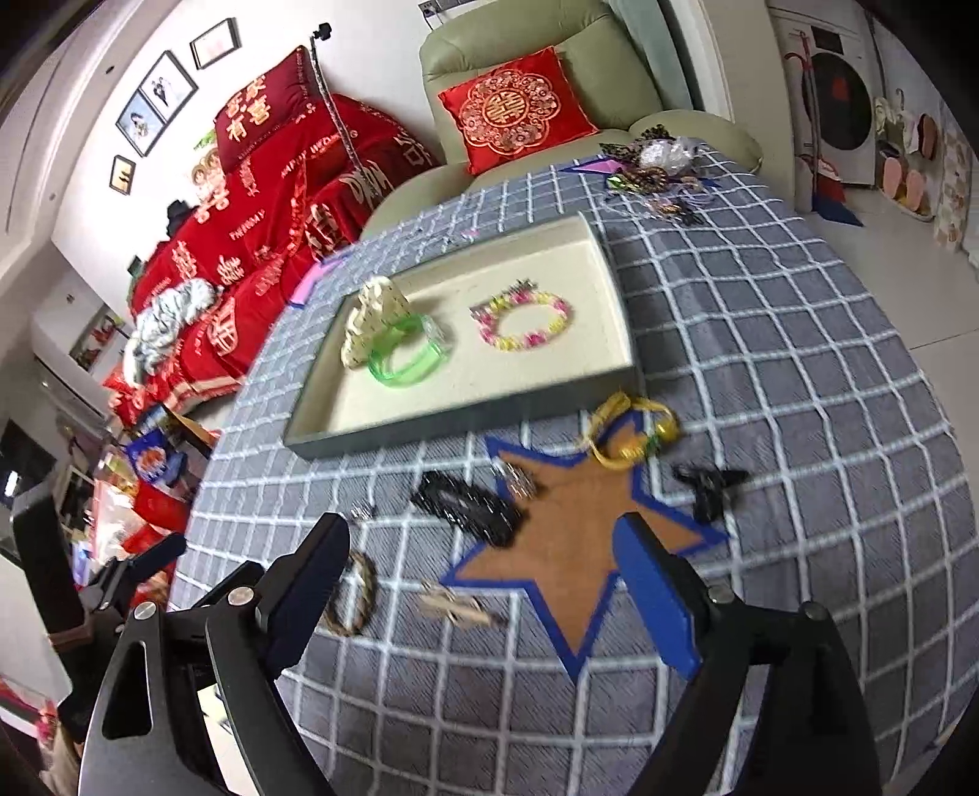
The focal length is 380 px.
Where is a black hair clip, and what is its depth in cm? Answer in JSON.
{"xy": [481, 512], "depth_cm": 22.1}
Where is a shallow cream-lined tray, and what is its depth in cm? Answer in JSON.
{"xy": [491, 377], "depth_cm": 28.3}
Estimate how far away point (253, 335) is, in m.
1.316
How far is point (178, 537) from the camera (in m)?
0.203
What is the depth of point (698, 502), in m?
0.168
